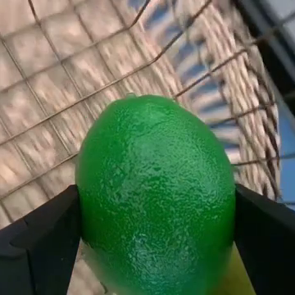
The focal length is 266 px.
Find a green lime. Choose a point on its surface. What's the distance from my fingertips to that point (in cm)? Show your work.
Where the fingertips would meet: pixel (153, 194), depth ~ 10.9 cm
Green lime: pixel (156, 188), depth ~ 8.1 cm
Ahead = object depth - fingertip depth = 8.1 - 10.9 = -2.8 cm
Right of the fingertips ~ -0.2 cm
Down from the fingertips ~ -0.6 cm
Straight-line distance = sqrt(ahead**2 + right**2 + down**2) = sqrt((-2.8)**2 + (-0.2)**2 + (-0.6)**2) = 2.9 cm
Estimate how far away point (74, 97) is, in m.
0.174
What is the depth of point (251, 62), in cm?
19.3
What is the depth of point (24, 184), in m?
0.165
